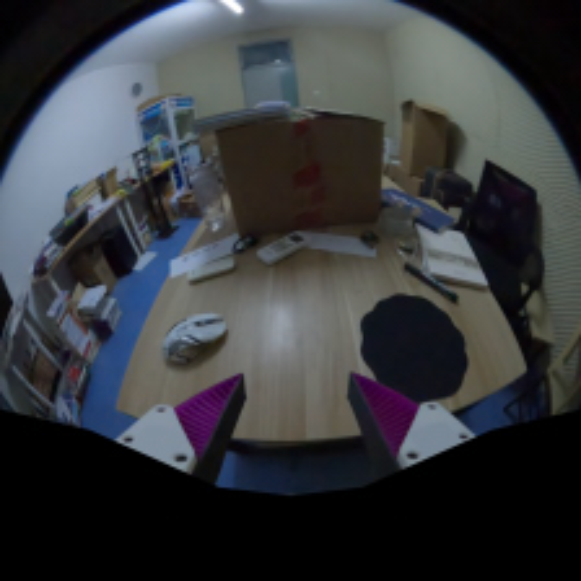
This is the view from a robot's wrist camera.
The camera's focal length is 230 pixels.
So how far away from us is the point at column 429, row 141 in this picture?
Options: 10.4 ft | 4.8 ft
4.8 ft
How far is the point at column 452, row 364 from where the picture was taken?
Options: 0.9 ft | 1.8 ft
0.9 ft
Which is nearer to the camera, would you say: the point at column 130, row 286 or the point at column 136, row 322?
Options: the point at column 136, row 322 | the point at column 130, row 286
the point at column 136, row 322
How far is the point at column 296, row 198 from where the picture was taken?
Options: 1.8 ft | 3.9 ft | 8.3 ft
1.8 ft
